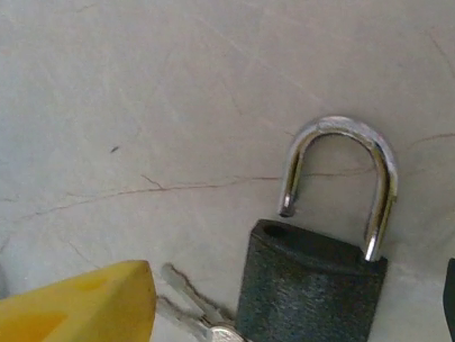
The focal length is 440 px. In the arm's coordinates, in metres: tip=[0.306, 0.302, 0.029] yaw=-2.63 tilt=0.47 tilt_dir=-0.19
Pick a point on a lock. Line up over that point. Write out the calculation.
Lock: at (309, 294)
Spot straight below the gripper: (301, 280)
Offset right in the picture ≈ 0.002 m
Offset up in the picture ≈ -0.003 m
Picture right, in the arm's axes = (cos(yaw), sin(yaw)) = (cos(-2.63), sin(-2.63)) = (-0.872, -0.490)
Picture up, in the arm's axes = (-sin(yaw), cos(yaw)) = (0.490, -0.872)
Move = offset right · picture right + offset up · picture up = 0.002 · (-0.872, -0.490) + (-0.003) · (0.490, -0.872) = (-0.003, 0.002) m
New position = tip + move = (0.306, 0.302) + (-0.003, 0.002) = (0.303, 0.304) m
Length of the move = √((-0.003)² + 0.002²) = 0.004 m
Lined up already (within 0.02 m)? 0.004 < 0.02, so yes
